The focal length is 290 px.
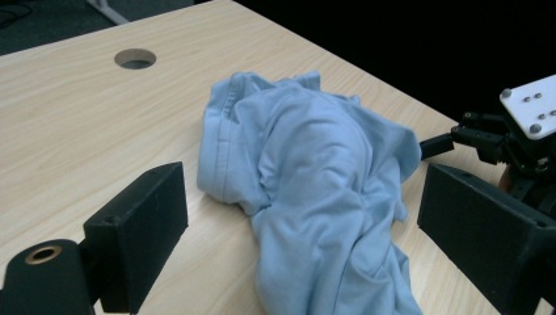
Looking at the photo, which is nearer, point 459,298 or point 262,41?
point 459,298

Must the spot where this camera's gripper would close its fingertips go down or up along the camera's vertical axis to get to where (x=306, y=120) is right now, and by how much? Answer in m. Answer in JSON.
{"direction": "up", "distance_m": 0.038}

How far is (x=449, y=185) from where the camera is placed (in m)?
0.084

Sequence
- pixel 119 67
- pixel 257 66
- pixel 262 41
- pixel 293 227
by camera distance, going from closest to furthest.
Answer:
pixel 293 227 < pixel 119 67 < pixel 257 66 < pixel 262 41

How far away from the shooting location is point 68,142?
268mm

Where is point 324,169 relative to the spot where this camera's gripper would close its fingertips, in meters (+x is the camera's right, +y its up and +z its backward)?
(0.025, -0.002, -0.097)

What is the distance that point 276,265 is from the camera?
188 millimetres

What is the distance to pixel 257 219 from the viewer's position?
0.235 m

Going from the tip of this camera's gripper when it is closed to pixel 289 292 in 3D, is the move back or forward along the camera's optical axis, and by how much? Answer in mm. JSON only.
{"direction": "forward", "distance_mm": 67}

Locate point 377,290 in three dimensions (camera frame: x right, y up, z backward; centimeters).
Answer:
(6.1, -8.2, -17.4)

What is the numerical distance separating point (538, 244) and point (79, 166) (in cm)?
30.4

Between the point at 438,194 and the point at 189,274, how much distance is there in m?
0.186

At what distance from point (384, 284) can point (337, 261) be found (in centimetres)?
3.0

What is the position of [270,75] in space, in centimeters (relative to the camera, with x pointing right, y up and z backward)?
(-1.0, 11.5, -39.8)

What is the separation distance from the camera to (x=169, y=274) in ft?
0.685

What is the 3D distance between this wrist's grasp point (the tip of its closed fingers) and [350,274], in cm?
9.9

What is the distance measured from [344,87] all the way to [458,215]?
1.165 ft

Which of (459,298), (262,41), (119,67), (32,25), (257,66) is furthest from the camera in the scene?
(32,25)

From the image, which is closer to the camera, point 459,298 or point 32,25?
point 459,298

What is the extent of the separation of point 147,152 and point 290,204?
0.152m

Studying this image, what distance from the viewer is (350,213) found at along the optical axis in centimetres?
20.4

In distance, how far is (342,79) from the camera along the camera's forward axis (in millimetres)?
425

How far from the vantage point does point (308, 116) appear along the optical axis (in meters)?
0.235

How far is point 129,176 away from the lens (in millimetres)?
256

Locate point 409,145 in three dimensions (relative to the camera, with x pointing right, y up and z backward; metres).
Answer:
(0.118, 0.011, -0.255)

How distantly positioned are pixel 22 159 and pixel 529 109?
0.427 meters

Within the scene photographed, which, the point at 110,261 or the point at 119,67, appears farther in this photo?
the point at 119,67
